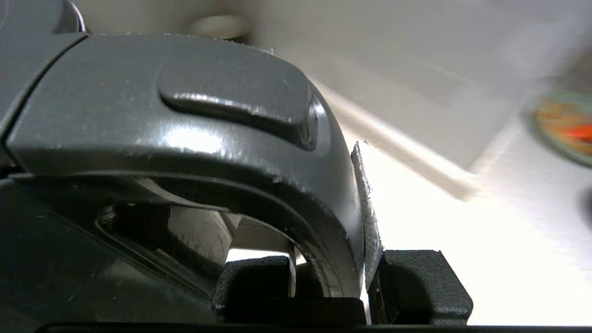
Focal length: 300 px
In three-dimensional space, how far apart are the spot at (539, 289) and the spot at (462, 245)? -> Around 4.1 in.
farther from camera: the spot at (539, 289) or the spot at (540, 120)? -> The spot at (540, 120) is further away.
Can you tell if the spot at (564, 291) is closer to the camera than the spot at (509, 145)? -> yes
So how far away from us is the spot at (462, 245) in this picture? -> Roughly 16.7 in.
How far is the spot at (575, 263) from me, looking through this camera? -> I'd say 16.4 in.
